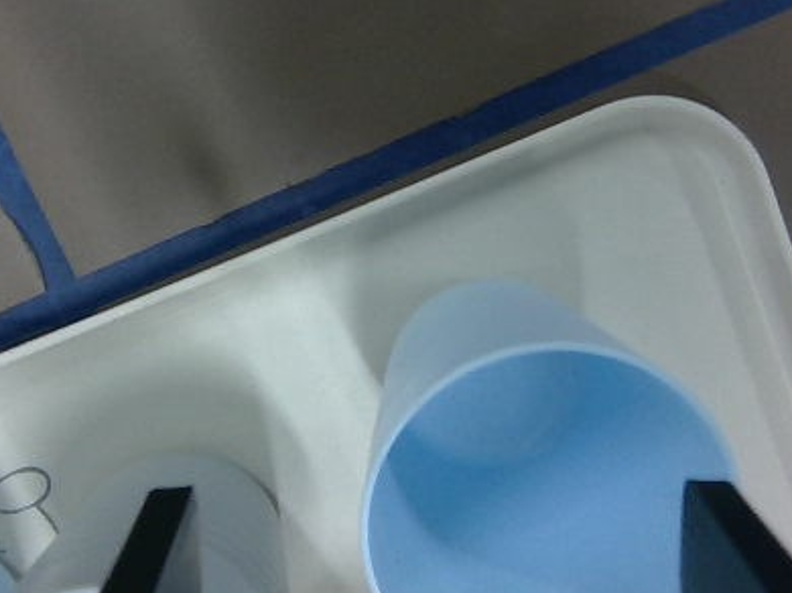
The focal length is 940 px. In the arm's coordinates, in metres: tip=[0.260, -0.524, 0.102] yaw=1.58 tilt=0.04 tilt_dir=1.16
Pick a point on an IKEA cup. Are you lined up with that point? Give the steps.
IKEA cup: pixel (535, 455)
Spot straight below the gripper: (404, 376)
Offset right in the picture ≈ 0.039 m
Offset up in the picture ≈ -0.033 m
Picture right, in the arm's axes = (cos(yaw), sin(yaw)) = (cos(1.58), sin(1.58)) = (-0.009, 1.000)
Picture up, in the arm's axes = (-sin(yaw), cos(yaw)) = (-1.000, -0.009)
Move = offset right × picture right + offset up × picture up = 0.039 × (-0.009, 1.000) + (-0.033) × (-1.000, -0.009) = (0.033, 0.039) m
Goal = tip + move = (0.260, -0.524) + (0.033, 0.039) = (0.293, -0.485) m
Distance to move = √(0.033² + 0.039²) = 0.051 m
Lined up (within 0.02 m)? 0.051 ≥ 0.02, so no
